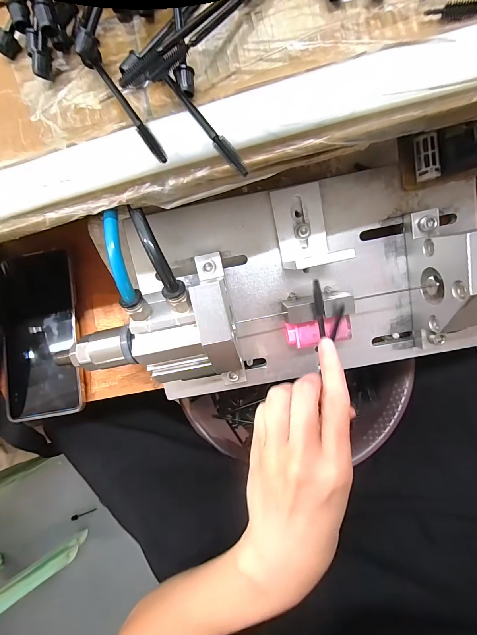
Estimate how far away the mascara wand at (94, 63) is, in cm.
15.5
